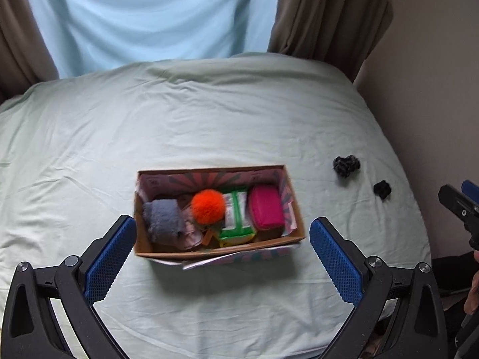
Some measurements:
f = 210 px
Input: Any idea how wide the pink pouch at [266, 206] is?
Output: 7.7 centimeters.
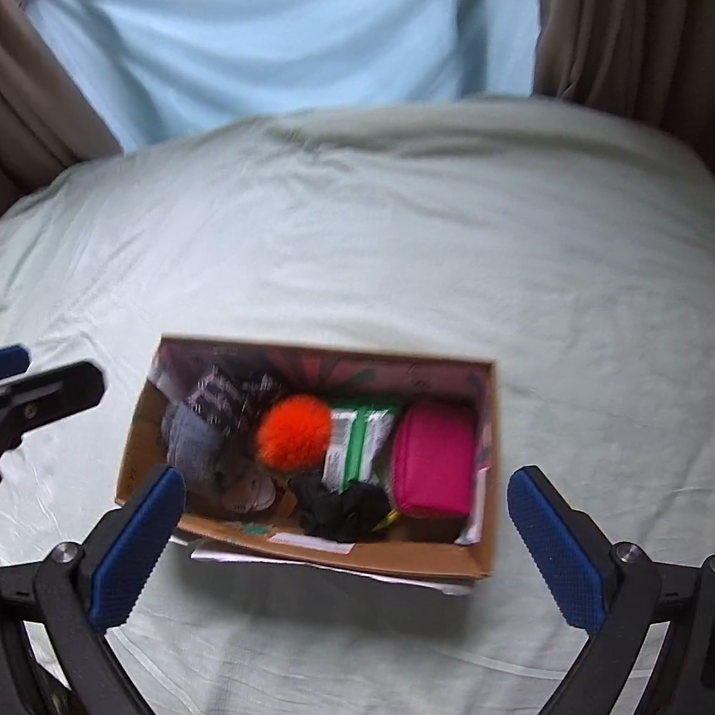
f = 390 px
Input: Any idea how wide the orange pompom at [292, 432] is?
Output: 6.3 centimeters.
